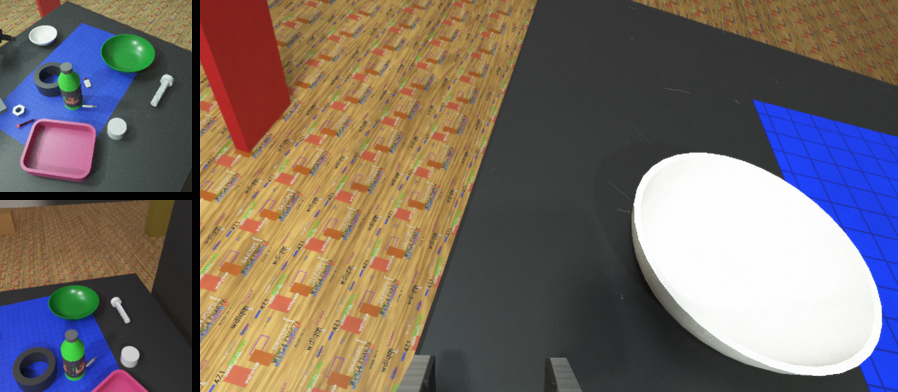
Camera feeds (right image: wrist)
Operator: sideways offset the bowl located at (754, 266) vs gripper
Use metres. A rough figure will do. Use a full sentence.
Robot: The sideways correction needed to align the end effector with the bowl located at (754, 266) is 0.13 m right.
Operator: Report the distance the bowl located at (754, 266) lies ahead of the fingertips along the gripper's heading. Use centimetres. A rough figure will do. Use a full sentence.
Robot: The approach depth from the fingertips to the bowl located at (754, 266) is about 8 cm.
